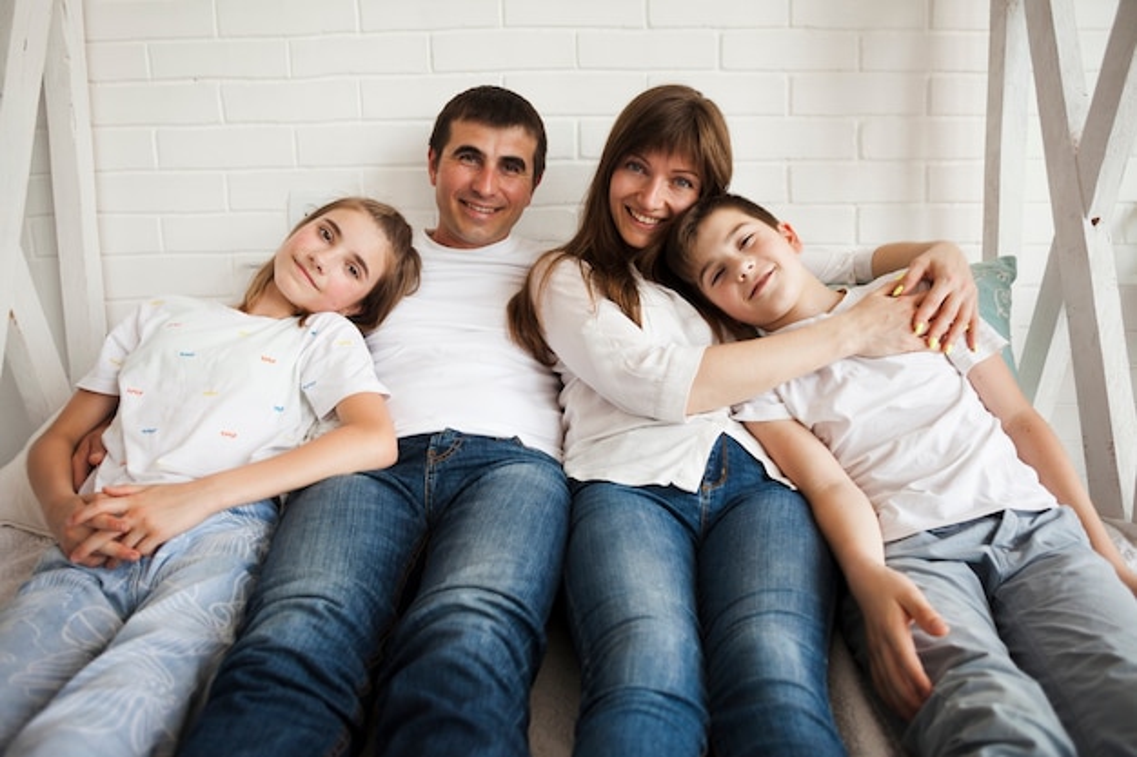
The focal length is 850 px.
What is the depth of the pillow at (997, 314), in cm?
165.5
